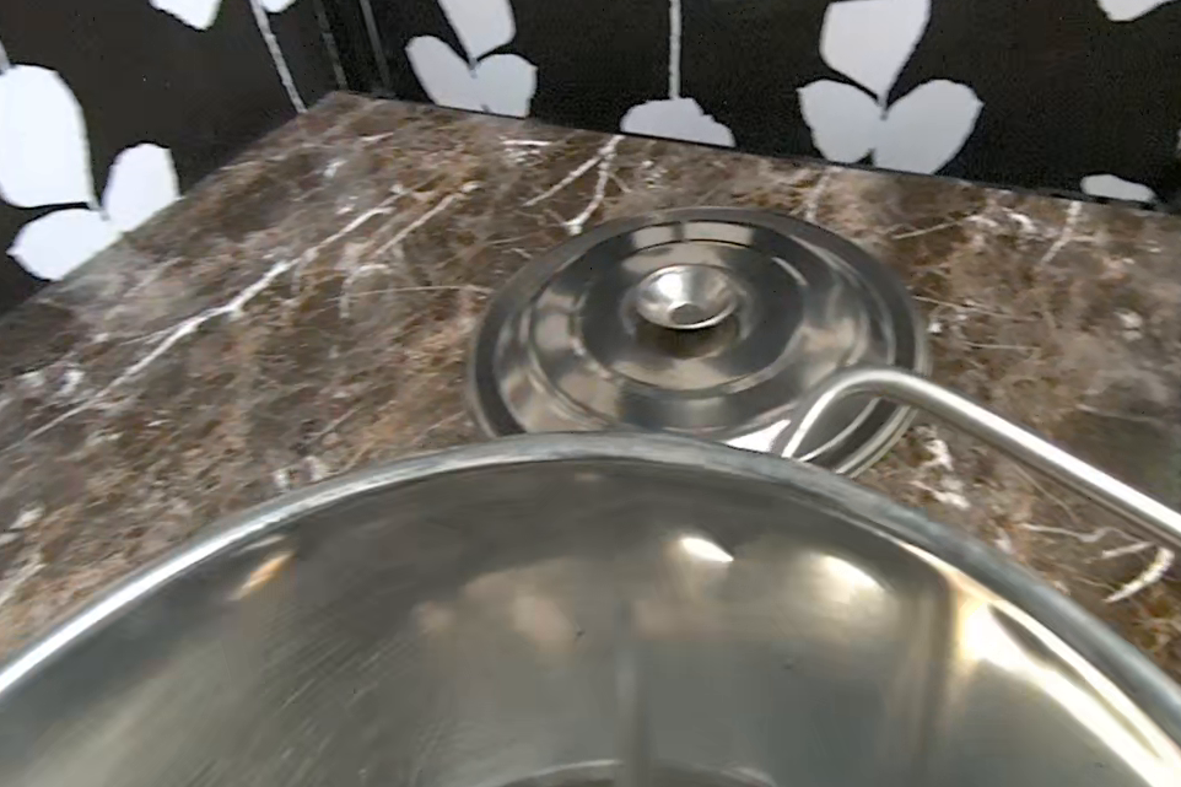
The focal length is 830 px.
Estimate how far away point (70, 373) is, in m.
0.50
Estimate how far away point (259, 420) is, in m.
0.46
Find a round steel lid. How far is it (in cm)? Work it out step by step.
Location: (688, 316)
Endpoints: (487, 314), (924, 337)
Apparent size = sqrt((924 - 487)^2 + (337 - 314)^2) = 438 px
Actual size ≈ 25.9 cm
Distance = focal length * actual size / apparent size = 830 * 25.9 / 438 = 49.1 cm
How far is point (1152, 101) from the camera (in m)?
0.58
